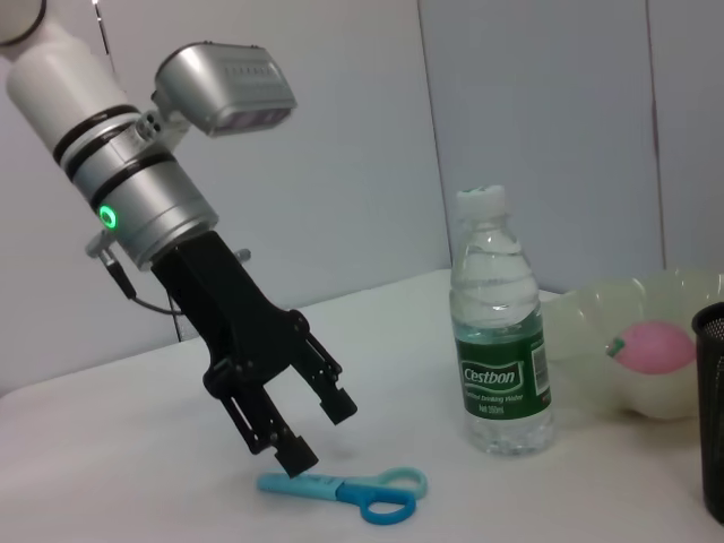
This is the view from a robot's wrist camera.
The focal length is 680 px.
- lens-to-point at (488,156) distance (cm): 85
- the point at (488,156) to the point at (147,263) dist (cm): 55
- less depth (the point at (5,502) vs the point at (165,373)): point at (5,502)
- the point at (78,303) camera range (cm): 81
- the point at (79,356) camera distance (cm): 82
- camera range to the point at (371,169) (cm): 93
